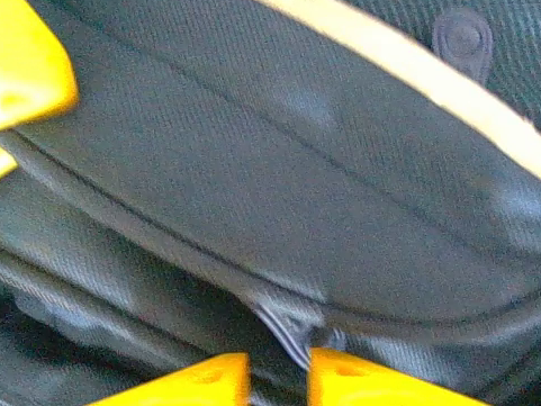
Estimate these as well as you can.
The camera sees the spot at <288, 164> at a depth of 4 inches.
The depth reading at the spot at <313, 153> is 4 inches.
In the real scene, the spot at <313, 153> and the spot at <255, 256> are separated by 1 inch, point to point.
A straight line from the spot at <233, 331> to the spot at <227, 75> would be 2 inches long.
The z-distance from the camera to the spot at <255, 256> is 3 inches.
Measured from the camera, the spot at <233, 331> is 4 inches away.
